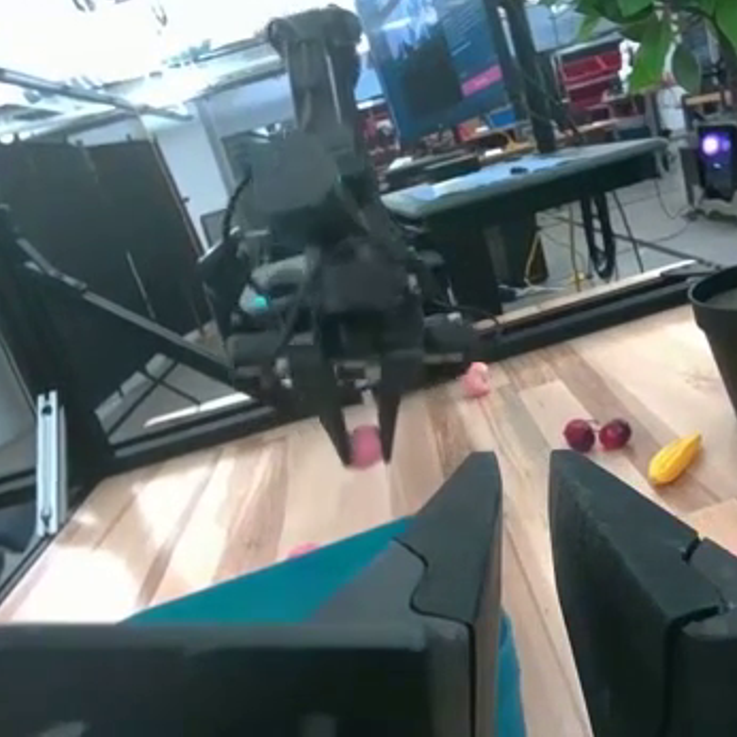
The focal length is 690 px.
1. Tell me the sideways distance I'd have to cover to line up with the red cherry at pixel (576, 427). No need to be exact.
3 inches to the right
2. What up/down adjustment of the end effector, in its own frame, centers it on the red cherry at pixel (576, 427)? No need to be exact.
7 inches down
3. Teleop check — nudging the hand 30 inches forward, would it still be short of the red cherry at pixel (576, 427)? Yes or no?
no
